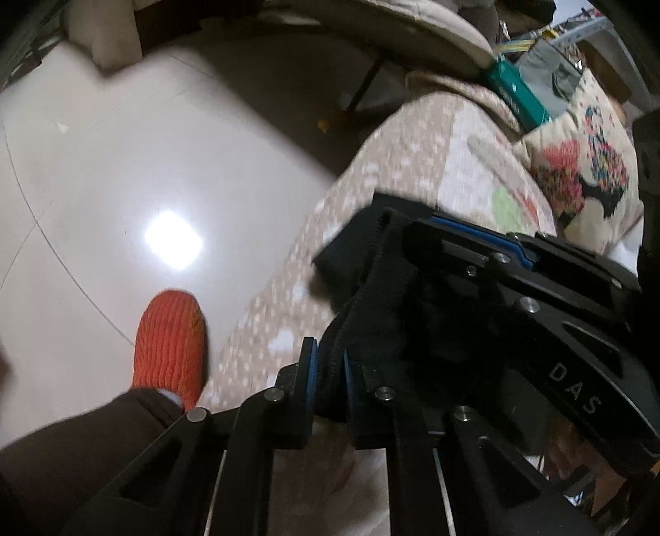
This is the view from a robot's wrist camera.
foreground pick, the point at (288,104) vs the point at (348,74):
The point at (288,104)
camera proximity the point at (190,138) vs the point at (142,365):
The point at (142,365)
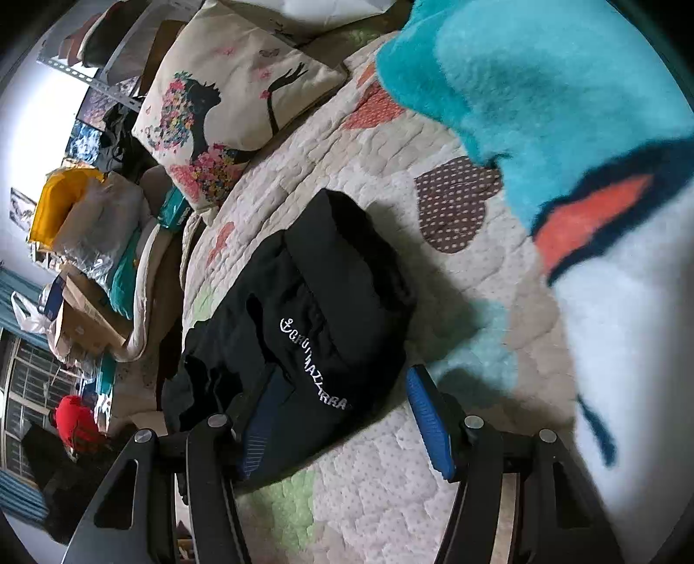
foreground pick, the point at (529,403) vs the point at (330,251):
The point at (529,403)
camera proximity the point at (380,345) vs the point at (233,442):
The point at (233,442)
